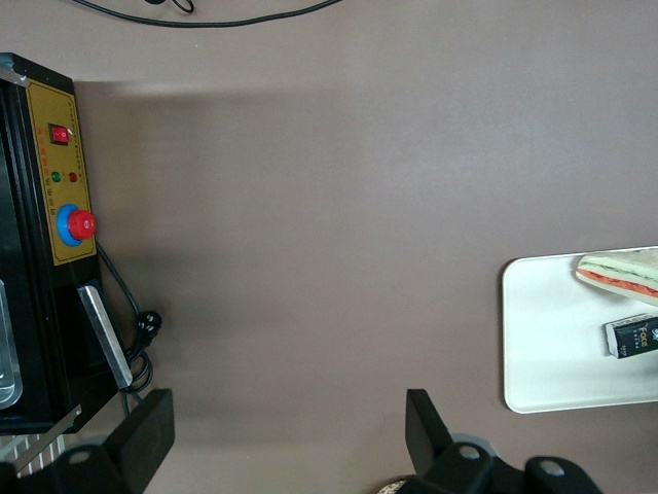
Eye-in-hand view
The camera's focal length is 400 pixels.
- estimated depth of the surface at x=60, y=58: 53.9 centimetres
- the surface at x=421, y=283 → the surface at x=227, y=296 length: 29.4 centimetres
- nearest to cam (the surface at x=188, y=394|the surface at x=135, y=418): The surface at x=135, y=418
